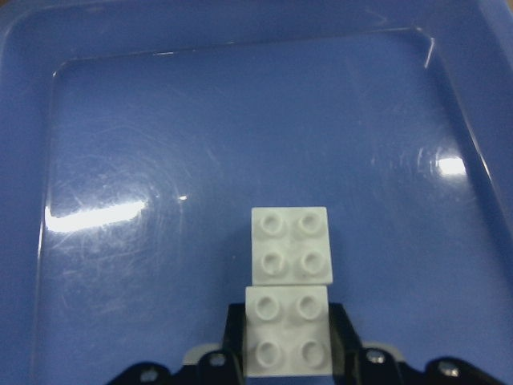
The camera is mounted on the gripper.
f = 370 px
Q: Report the depth value at the block near (291, 253). [centimetres] Return JSON.
A: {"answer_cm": 15.1}
Q: Teleop here, how wide is the block near (291, 253) so I can set the jaws? [centimetres] Return JSON.
A: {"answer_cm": 3.1}
Q: What's the z-distance of the blue tray near (157, 118) from the camera? [centimetres] Return JSON.
A: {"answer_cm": 19.6}
